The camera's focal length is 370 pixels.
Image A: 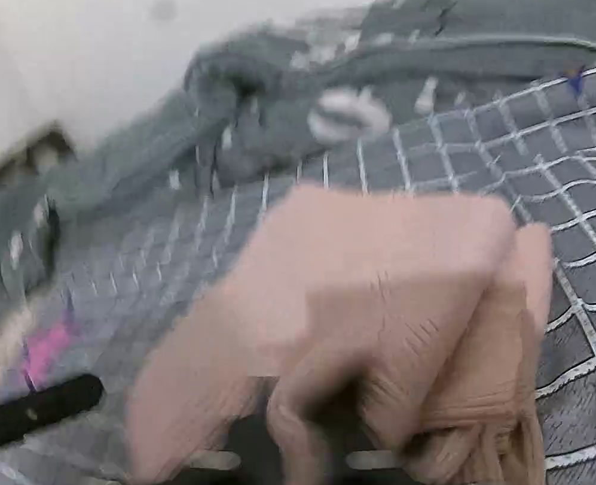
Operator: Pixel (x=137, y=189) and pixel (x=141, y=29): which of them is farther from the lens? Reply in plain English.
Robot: Pixel (x=141, y=29) is more distant.
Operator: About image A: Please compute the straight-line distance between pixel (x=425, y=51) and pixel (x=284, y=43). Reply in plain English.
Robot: I'd say 8.9 inches.
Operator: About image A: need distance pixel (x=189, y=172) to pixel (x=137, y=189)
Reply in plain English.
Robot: About 3.8 inches.
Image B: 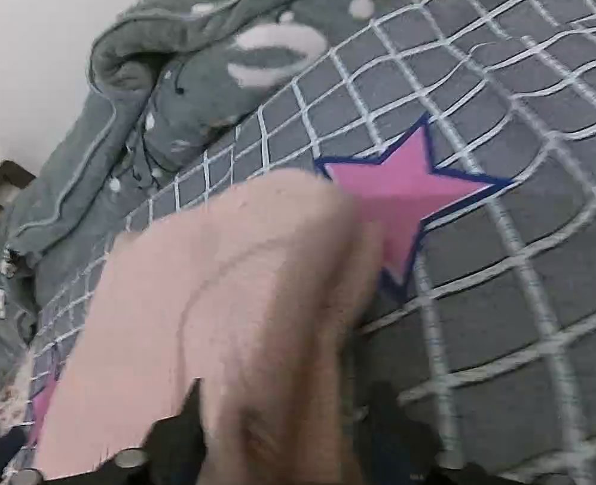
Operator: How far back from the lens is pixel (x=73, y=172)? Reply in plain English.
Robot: Maybe 18.0 inches.
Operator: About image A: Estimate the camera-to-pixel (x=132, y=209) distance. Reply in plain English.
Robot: I'd say 21.5 inches.
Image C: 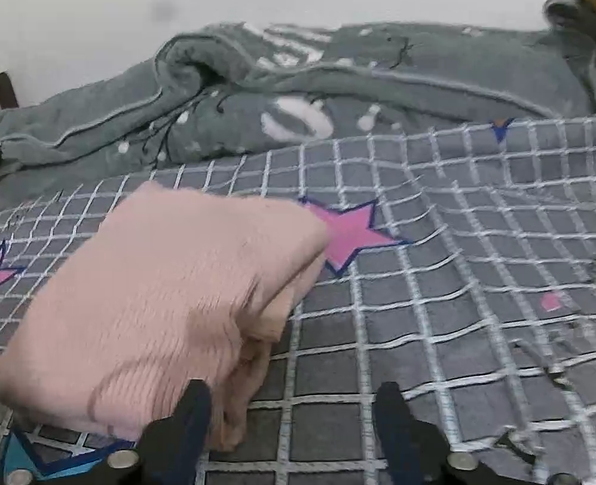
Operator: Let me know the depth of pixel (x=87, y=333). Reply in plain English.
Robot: 7.0 inches, roughly.
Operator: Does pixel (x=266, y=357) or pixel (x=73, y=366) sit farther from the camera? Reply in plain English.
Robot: Looks like pixel (x=266, y=357).
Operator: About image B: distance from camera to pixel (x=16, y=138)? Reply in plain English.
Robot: Pixel (x=16, y=138) sits about 34.7 inches away.
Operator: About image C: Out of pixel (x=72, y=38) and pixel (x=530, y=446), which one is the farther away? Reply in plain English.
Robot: Pixel (x=72, y=38) sits farther back.
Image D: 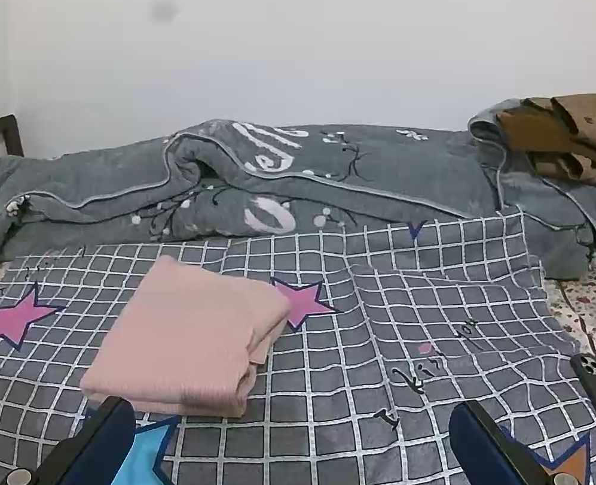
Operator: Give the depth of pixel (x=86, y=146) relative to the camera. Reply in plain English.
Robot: That's 42.3 inches.
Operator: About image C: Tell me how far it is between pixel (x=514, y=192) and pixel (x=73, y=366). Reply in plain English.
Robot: Roughly 17.0 inches in a straight line.
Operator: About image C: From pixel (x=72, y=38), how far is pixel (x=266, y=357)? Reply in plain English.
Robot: 43.7 inches or so.
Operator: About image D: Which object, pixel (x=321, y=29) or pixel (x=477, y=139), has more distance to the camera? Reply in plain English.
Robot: Pixel (x=321, y=29) is farther.
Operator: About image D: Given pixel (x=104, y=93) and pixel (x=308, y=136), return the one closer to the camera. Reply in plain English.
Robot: That would be pixel (x=308, y=136).
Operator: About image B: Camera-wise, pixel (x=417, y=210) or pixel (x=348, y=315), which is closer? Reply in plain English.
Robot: Closer: pixel (x=348, y=315)
